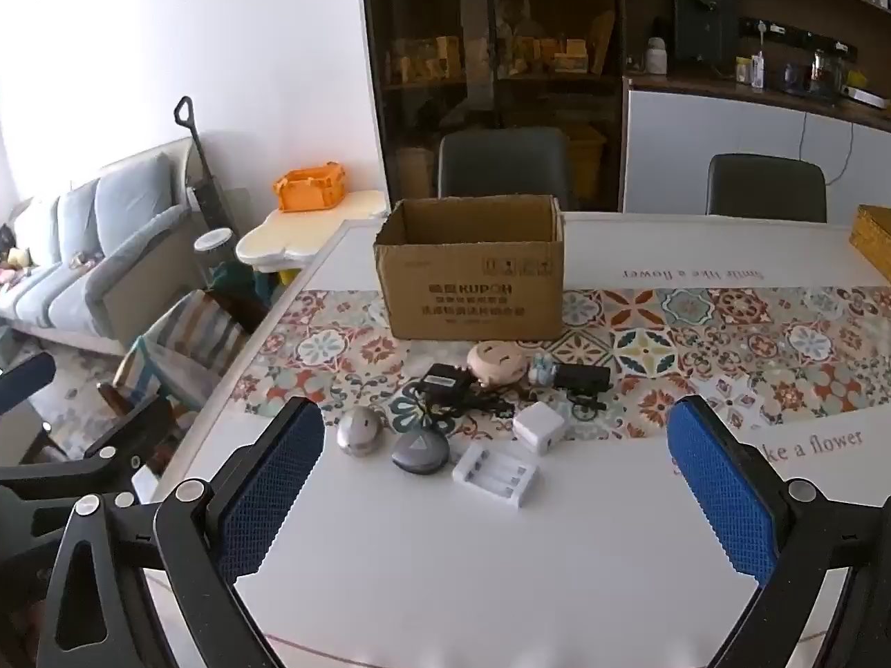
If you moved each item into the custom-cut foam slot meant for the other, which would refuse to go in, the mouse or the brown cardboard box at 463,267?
the brown cardboard box
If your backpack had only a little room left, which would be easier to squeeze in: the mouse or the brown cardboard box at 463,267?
the mouse
